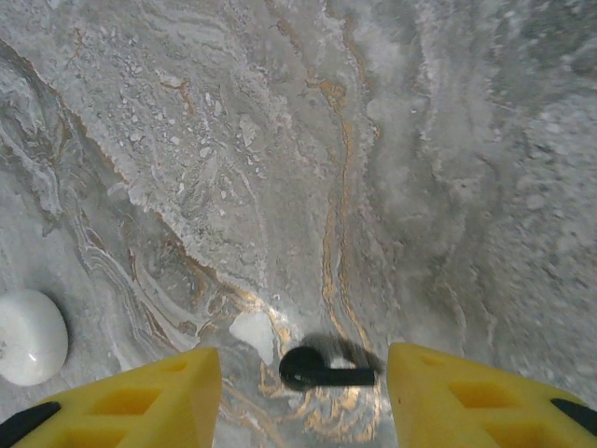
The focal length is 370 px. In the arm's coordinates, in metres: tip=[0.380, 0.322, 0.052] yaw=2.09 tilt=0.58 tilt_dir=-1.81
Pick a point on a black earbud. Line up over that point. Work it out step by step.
Black earbud: at (323, 371)
Going straight down, the gripper lands at: (344, 323)
Gap right in the picture ≈ -0.004 m
Gap up in the picture ≈ -0.014 m
Picture right, in the arm's axes = (cos(yaw), sin(yaw)) = (cos(2.09), sin(2.09)) = (-0.496, 0.868)
Picture up, in the arm's axes = (-sin(yaw), cos(yaw)) = (-0.868, -0.496)
Move = gap right · picture right + gap up · picture up = -0.004 · (-0.496, 0.868) + (-0.014) · (-0.868, -0.496) = (0.014, 0.003) m
New position = tip + move = (0.380, 0.322) + (0.014, 0.003) = (0.394, 0.325) m
Length of the move = √(0.014² + 0.003²) = 0.014 m
Lined up before moving (within 0.02 m)? 0.014 < 0.02, so yes
